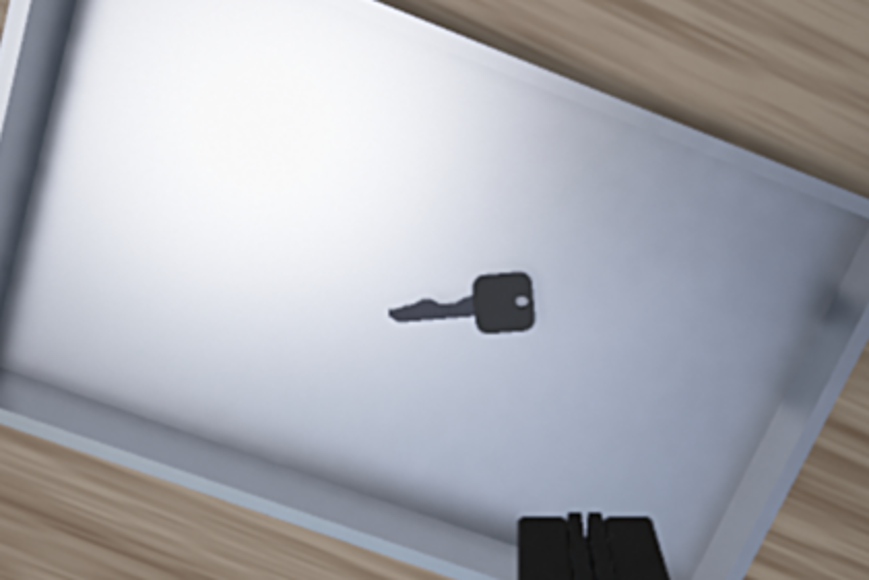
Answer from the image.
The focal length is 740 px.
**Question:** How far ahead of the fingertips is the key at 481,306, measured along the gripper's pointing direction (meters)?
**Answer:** 0.138 m along the approach axis.

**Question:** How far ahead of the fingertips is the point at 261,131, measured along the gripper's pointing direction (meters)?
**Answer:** 0.143 m along the approach axis.

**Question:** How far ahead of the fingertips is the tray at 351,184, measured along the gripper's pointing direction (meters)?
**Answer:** 0.142 m along the approach axis.

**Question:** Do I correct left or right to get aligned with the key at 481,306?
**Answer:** Left, that's it.

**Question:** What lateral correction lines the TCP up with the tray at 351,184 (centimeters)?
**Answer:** 6.3 cm left, approximately.

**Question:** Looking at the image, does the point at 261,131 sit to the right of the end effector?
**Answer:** no

